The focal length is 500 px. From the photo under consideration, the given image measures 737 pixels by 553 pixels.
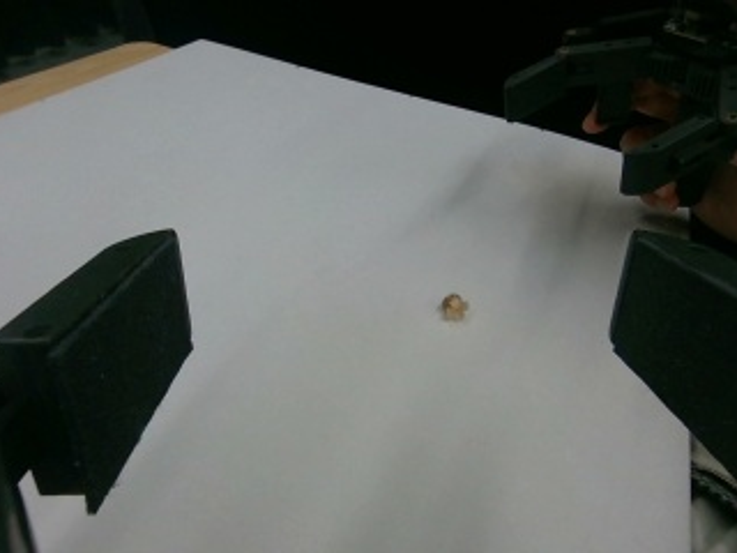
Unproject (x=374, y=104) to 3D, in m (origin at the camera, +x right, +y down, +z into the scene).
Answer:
(0.005, -0.158, 0.460)

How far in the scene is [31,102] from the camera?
44.9 cm

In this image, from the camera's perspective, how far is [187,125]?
40.8 centimetres

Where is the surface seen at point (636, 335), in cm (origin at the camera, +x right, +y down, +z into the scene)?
(4.9, 1.1, 9.1)

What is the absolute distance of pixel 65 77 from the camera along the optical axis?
0.497 metres

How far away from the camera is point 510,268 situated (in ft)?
1.005

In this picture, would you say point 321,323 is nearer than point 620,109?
Yes

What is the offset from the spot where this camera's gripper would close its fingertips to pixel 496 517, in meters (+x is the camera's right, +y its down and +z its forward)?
(0.040, 0.091, 0.080)

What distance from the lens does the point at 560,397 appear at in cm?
23.7

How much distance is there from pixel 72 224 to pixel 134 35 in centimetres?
124.8

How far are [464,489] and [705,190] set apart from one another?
253 mm

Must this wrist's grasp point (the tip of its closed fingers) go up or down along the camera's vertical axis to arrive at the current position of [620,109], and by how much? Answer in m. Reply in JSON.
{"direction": "up", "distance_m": 0.102}

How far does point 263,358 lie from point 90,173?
8.28 inches

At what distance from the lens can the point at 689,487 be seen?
0.207m

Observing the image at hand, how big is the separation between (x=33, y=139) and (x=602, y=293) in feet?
1.365

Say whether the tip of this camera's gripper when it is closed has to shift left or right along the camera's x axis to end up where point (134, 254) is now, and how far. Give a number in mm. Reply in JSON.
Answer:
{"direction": "left", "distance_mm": 48}

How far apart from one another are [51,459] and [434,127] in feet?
1.356

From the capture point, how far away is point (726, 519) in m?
0.202

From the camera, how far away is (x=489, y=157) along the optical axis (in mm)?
406

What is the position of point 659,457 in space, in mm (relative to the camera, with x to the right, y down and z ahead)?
(126, 78, 216)

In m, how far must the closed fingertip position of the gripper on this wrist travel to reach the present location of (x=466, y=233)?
0.227

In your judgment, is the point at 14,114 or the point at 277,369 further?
the point at 14,114

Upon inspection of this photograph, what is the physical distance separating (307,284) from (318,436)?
0.096m

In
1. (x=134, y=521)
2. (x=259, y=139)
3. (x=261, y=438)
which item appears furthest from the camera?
(x=259, y=139)

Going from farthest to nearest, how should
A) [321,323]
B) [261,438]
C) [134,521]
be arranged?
1. [321,323]
2. [261,438]
3. [134,521]

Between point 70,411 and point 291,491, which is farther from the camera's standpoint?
point 291,491

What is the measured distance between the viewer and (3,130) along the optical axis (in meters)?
0.381
